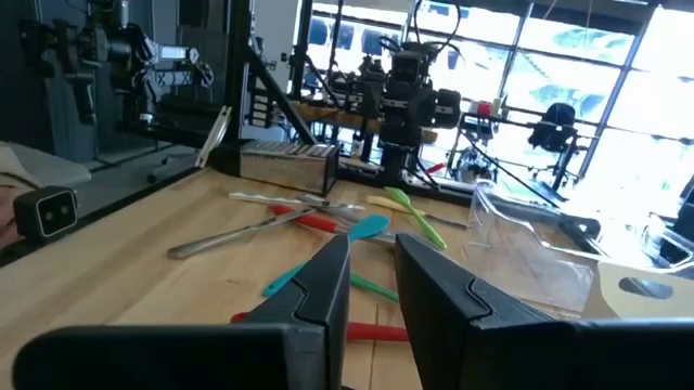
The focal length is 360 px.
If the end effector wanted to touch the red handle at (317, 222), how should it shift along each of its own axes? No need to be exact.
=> 0.05m to the left, 0.16m down and 0.37m forward
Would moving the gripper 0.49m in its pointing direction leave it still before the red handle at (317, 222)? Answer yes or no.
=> no
